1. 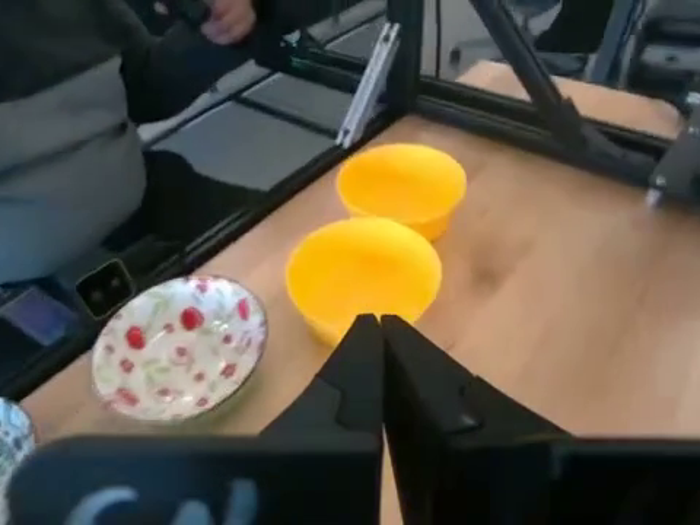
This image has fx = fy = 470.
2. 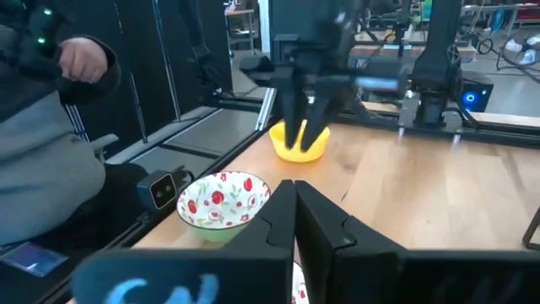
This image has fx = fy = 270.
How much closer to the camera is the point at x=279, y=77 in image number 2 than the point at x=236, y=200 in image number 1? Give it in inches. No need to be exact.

8 inches

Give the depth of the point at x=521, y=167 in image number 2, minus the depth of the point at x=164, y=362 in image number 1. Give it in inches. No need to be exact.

5 inches

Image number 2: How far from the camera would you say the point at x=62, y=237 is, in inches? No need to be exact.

approx. 20 inches

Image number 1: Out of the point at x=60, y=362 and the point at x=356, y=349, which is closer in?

the point at x=356, y=349

